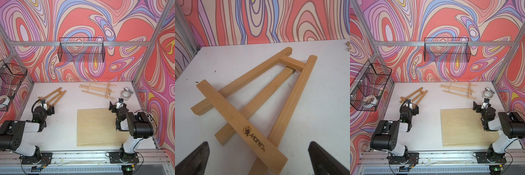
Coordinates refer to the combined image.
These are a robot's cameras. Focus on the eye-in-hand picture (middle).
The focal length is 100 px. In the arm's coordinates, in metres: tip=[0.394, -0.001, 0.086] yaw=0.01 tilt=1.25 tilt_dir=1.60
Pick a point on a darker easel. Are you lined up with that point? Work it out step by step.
Darker easel: at (238, 120)
Where the gripper would land, going straight down: (260, 157)
Offset right in the image ≈ -0.031 m
Offset up in the image ≈ 0.042 m
Image right, in the arm's axes = (cos(yaw), sin(yaw)) = (cos(0.01), sin(0.01)) = (1.000, 0.010)
Image up, in the arm's axes = (-sin(yaw), cos(yaw)) = (-0.010, 1.000)
Move = offset right · image right + offset up · image up = -0.031 · (1.000, 0.010) + 0.042 · (-0.010, 1.000) = (-0.031, 0.042) m
Target = tip + move = (0.394, -0.001) + (-0.031, 0.042) = (0.363, 0.041) m
Distance to move = √((-0.031)² + 0.042²) = 0.052 m
Lined up (within 0.02 m)? 0.052 ≥ 0.02, so no
